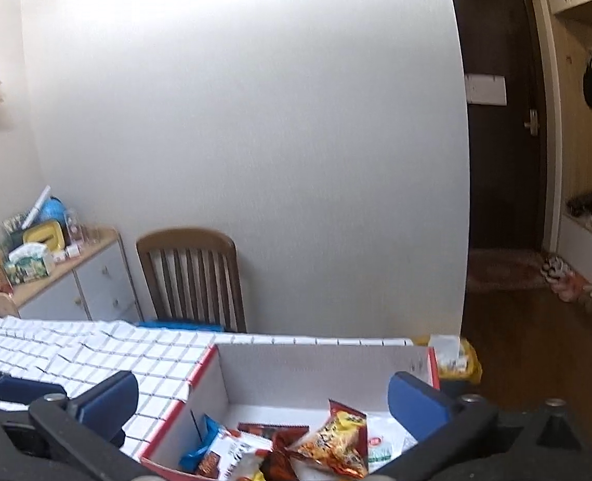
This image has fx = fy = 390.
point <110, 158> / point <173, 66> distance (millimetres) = 424
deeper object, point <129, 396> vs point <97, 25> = point <97, 25>
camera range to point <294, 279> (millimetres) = 1380
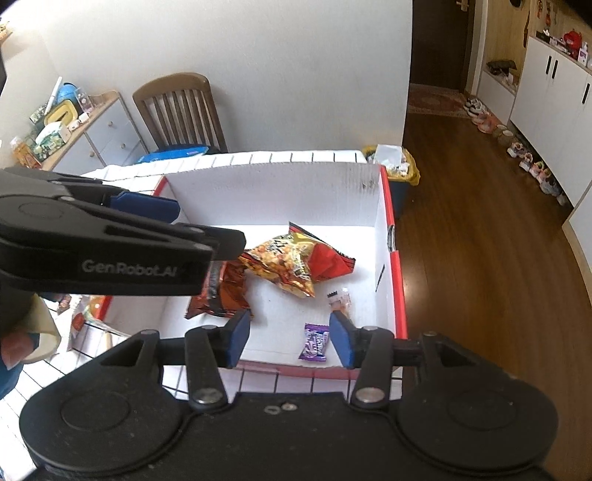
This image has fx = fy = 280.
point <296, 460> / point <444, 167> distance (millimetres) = 1866
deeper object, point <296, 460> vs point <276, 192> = point <276, 192>
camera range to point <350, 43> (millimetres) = 795
